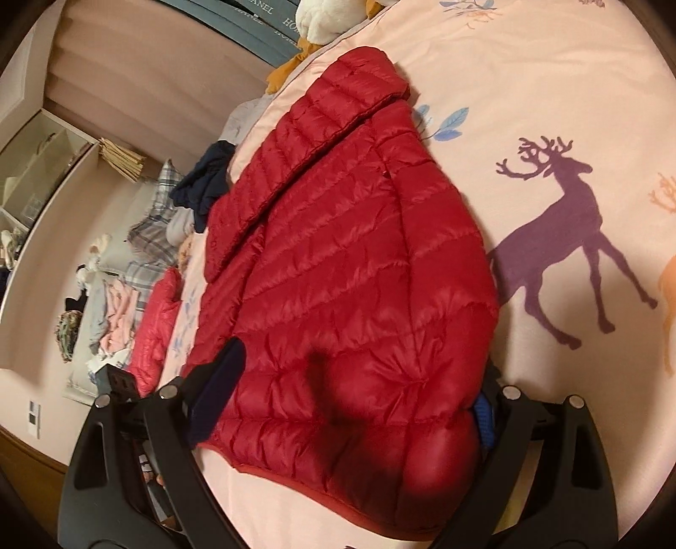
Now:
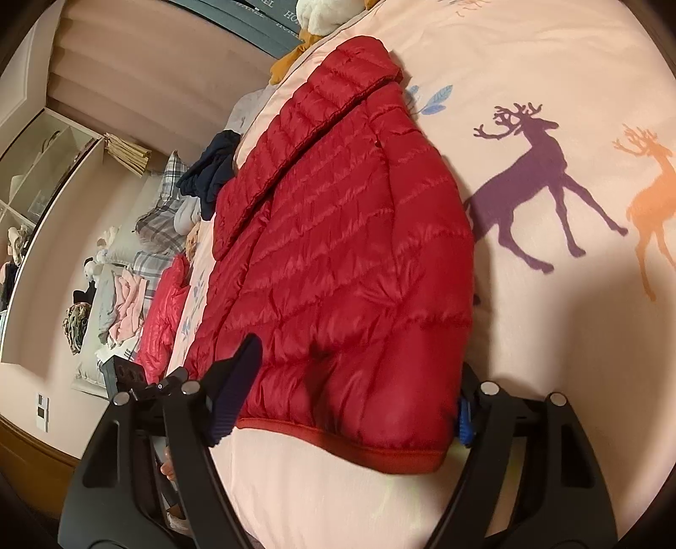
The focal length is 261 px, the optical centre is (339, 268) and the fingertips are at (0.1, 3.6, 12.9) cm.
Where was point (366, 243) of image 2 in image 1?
[378, 303]
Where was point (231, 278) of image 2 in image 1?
[223, 310]
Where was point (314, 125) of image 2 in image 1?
[314, 145]
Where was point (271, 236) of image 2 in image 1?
[265, 269]
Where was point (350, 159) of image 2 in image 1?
[354, 189]
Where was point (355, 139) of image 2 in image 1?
[360, 165]
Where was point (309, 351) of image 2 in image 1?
[314, 415]
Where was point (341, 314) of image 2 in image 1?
[349, 385]
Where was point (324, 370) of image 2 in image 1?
[335, 442]
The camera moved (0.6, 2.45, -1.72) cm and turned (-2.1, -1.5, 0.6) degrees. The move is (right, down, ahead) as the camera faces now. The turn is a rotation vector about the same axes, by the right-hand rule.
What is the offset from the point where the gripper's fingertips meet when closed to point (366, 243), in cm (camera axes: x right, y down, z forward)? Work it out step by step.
Same point in image 1: (378, 303)
Lens distortion: small
Without the rotation = (378, 303) rotated by (2.1, 1.5, -0.6) degrees = (385, 293)
Disparity in y = 293 − 243 = 50 px
Pixels from centre = 293 − 268 = 25 px
Depth = (focal length × move down − pixels from centre × move ahead) ÷ disparity = (261 × 2.45 − 25 × (-1.72)) ÷ 50 = (639.45 − (-43)) ÷ 50 = 682.45 ÷ 50 = 13.6 cm
Right of the camera = (x − centre x) × depth ÷ focal length = (366 − 339) × 13.6 ÷ 261 = 1.4 cm
Down from the camera = (y − centre y) × depth ÷ focal length = (243 − 268) × 13.6 ÷ 261 = -1.3 cm
From the fingertips = (right, down, depth) − fingertips = (1.4, -1.3, 13.6) − (0.1, 3.6, 12.9) = (1.3, -4.9, 0.7) cm
If I closed now, would that point be between the fingertips? no
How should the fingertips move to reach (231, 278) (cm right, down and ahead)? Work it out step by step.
Same point in image 1: (223, 310)
Lens distortion: too large to triangulate
Estimated depth ≈ 27.3 cm
Right of the camera ≈ -12.0 cm
Down from the camera ≈ 1.1 cm
From the fingertips = (right, down, depth) − fingertips = (-12.0, 1.1, 27.3) − (0.1, 3.6, 12.9) = (-12.1, -2.5, 14.4) cm
If I closed now, would that point be between the fingertips? no
